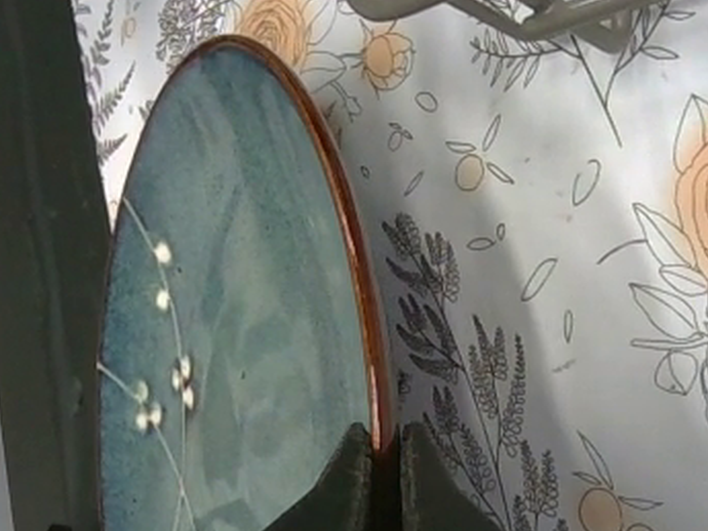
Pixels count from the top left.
Q1. What's the distance from my viewpoint to the spot at (x=146, y=259)?
A. 20.3 in
B. 10.9 in
A1. B. 10.9 in

Q2. Is the spot at (x=661, y=427) less than 4 in away from where the picture was taken?
A. No
B. Yes
A2. A. No

Q3. Give an estimate of the distance between the spot at (x=329, y=242) and the spot at (x=146, y=259).
A. 9.0 in
B. 18.2 in
C. 2.2 in
D. 4.4 in
A3. D. 4.4 in

Q4. What's the straight distance from the spot at (x=405, y=101) over to the spot at (x=411, y=11)?
A. 3.3 in
B. 5.7 in
C. 1.9 in
D. 9.7 in
A4. A. 3.3 in

Q5. What's nearer the camera in this picture, the spot at (x=329, y=242) or the spot at (x=405, y=101)?
A. the spot at (x=405, y=101)
B. the spot at (x=329, y=242)
A5. B. the spot at (x=329, y=242)

